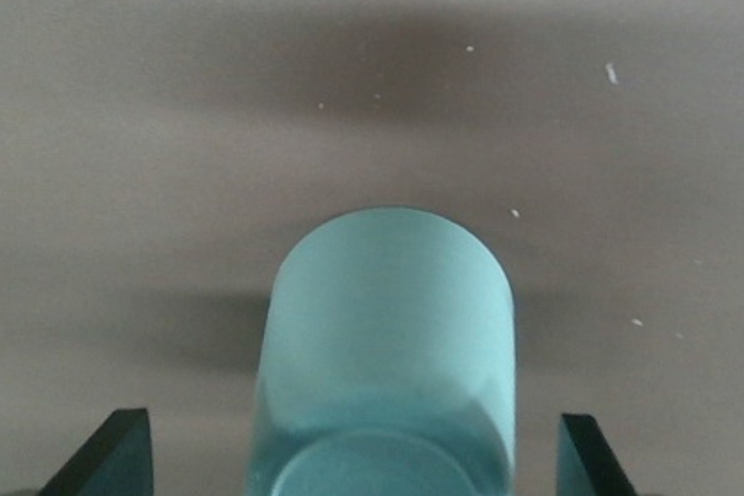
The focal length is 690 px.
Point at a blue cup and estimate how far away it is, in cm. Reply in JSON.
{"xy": [380, 466], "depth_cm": 13.0}
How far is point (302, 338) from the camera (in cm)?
15.4
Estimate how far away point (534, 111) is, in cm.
19.4
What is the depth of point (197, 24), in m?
0.188
